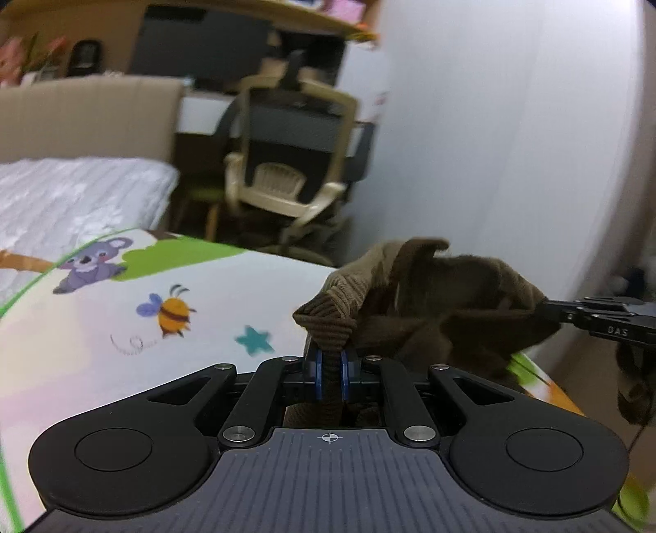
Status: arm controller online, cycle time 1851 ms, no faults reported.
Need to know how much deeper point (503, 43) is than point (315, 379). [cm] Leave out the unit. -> 61.5
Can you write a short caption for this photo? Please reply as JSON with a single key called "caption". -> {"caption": "A gripper holds brown fabric over a cartoon-print surface in a bedroom"}
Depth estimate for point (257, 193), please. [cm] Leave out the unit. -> 113.6
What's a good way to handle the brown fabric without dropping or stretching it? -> Grip it firmly, move slowly, don't yank.
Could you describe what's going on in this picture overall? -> A dark gripper is holding a piece of brown fabric with a ribbed edge above a colorful surface printed with cartoon animals, while another gripper reaches in from the right. Behind them are a bed with white bedding, a mesh-backed office chair and a desk with a dark screen.
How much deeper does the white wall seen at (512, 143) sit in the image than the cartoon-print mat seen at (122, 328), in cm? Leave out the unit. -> 49.1
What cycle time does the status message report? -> The reported cycle time is 1851 ms.
